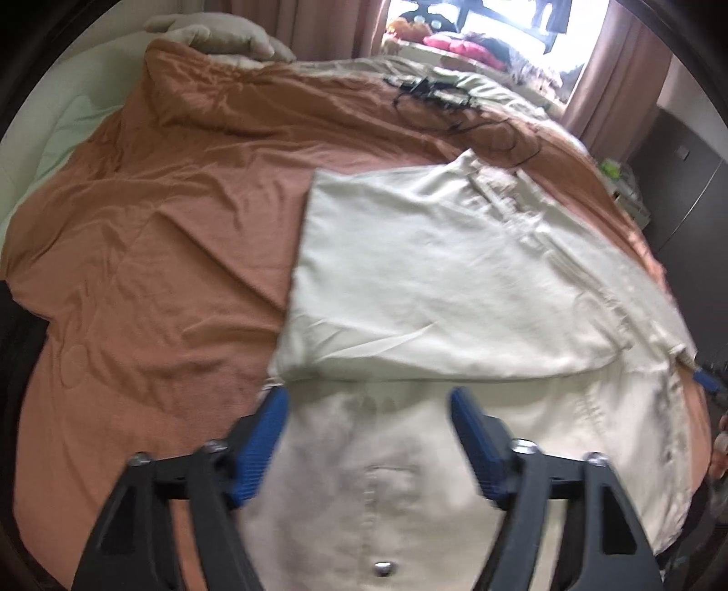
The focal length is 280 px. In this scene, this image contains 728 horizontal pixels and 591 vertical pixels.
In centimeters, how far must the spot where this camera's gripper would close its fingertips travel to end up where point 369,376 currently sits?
8.9

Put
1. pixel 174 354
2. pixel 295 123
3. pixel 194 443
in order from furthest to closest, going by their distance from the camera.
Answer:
pixel 295 123 > pixel 174 354 > pixel 194 443

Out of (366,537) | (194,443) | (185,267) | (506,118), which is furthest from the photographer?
(506,118)

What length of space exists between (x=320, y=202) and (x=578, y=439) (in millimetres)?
409

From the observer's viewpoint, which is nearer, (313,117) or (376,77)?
(313,117)

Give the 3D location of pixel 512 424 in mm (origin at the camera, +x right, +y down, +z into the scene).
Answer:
(135, 98, 219)

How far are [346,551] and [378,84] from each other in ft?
2.777

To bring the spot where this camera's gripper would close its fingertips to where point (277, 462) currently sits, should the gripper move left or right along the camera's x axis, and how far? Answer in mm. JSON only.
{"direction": "left", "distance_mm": 61}

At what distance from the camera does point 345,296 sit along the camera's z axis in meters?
0.262

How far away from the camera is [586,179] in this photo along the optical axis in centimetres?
54.8

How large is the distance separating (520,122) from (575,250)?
451 millimetres

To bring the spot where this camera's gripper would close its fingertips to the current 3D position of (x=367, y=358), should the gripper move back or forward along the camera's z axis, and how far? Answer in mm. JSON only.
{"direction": "forward", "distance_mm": 86}

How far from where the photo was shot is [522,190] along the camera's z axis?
17.55 inches

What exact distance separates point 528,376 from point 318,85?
2.368 feet

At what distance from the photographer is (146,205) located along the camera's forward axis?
1.042 ft

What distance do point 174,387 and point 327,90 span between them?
0.665m

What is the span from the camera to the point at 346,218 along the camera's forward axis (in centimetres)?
32.7

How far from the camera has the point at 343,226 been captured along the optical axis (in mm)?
318

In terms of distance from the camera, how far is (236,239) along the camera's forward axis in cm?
30.2

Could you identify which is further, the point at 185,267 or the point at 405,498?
the point at 185,267

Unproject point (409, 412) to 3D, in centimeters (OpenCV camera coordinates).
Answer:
(3.5, 7.5, 21.0)

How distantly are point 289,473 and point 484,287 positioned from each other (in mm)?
274

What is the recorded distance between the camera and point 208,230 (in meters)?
0.302

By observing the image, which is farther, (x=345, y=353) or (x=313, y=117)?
(x=313, y=117)

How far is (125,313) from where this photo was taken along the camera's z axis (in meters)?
0.222

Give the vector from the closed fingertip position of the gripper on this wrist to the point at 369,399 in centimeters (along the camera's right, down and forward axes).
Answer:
(0.4, 2.9, 8.0)

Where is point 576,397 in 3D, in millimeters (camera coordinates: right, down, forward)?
(237, 90, 240)
